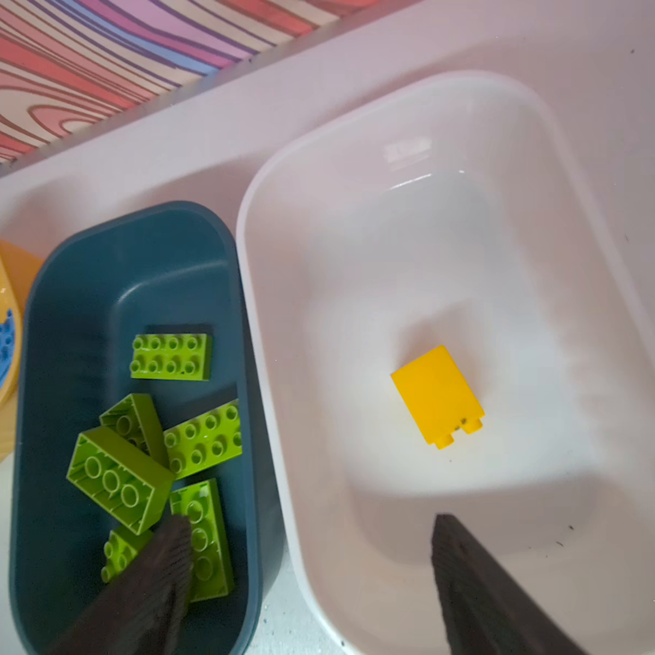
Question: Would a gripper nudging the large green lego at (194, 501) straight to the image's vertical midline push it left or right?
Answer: right

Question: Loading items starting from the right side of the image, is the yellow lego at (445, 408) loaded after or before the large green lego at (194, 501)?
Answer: before

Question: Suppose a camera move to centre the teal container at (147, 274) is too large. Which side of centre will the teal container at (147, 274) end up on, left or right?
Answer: right

